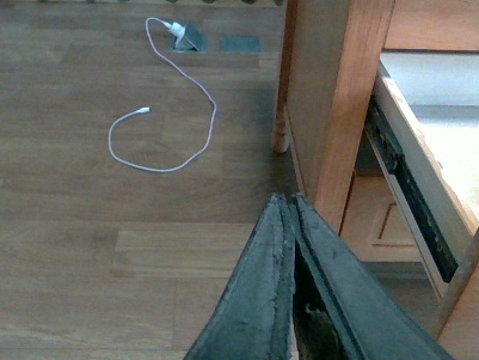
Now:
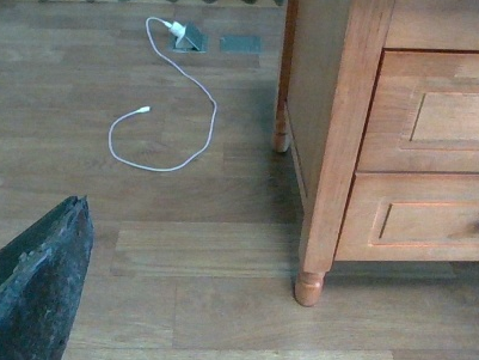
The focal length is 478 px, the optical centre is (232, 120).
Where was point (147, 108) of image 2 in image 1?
[147, 108]
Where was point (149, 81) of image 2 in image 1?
[149, 82]
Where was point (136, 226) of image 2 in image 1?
[136, 227]
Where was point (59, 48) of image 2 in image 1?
[58, 48]
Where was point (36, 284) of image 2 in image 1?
on the gripper
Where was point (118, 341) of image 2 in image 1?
[118, 342]
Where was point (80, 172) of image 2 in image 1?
[80, 173]
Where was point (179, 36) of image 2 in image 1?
[179, 36]
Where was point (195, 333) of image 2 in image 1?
[194, 334]
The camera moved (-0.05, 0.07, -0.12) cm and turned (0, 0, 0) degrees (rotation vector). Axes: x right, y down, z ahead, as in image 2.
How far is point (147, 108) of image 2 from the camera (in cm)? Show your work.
Match in image 1: (147, 108)
Lens distortion: small
Corrected for the turn = (147, 108) rotated by (0, 0, 0) degrees = (147, 108)
Parallax in x = 147 - 147 = 0 px, too small to triangulate
Estimated depth: about 113.1 cm
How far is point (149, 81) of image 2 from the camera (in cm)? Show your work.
Match in image 1: (149, 82)
Lens distortion: small
Corrected for the turn = (149, 82) rotated by (0, 0, 0) degrees = (149, 82)
Parallax in y = 82 - 81 = 1 px, too small to triangulate
Estimated depth: about 123.5 cm
